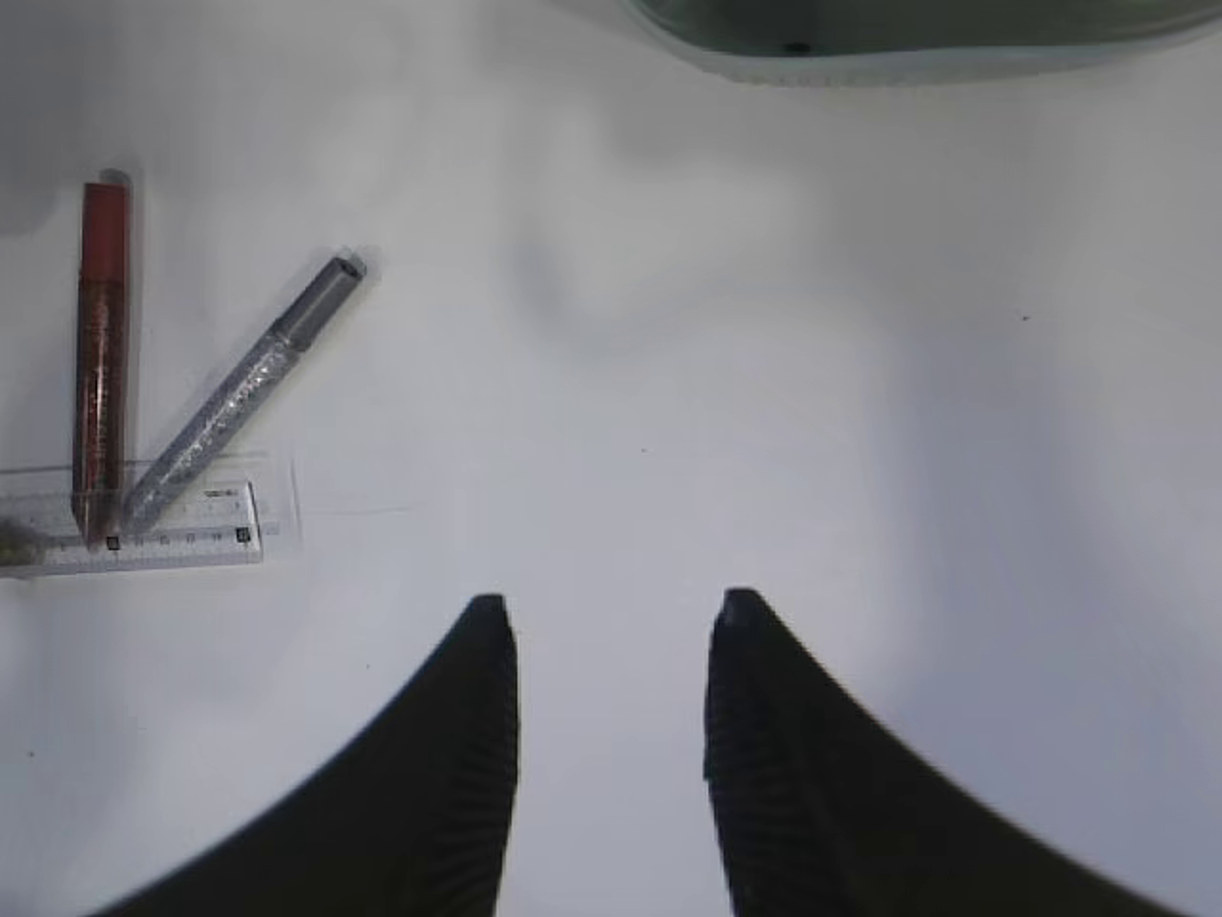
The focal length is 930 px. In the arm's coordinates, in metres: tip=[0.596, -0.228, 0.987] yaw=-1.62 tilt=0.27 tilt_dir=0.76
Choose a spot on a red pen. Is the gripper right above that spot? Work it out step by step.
Red pen: pixel (102, 344)
Where the gripper would land: (709, 363)
Error right in the picture: about -0.209 m
Error up in the picture: about 0.002 m
Picture right, in the arm's axes = (cos(yaw), sin(yaw)) = (cos(-1.62), sin(-1.62)) = (-0.049, -0.999)
Picture up, in the arm's axes = (-sin(yaw), cos(yaw)) = (0.999, -0.049)
Move = error right * picture right + error up * picture up = -0.209 * (-0.049, -0.999) + 0.002 * (0.999, -0.049) = (0.012, 0.209) m
Goal = tip + move = (0.596, -0.228) + (0.012, 0.209) = (0.608, -0.019) m
Length of the move = sqrt(0.012^2 + 0.209^2) = 0.209 m
Lined up (within 0.02 m)? 0.209 >= 0.02, so no
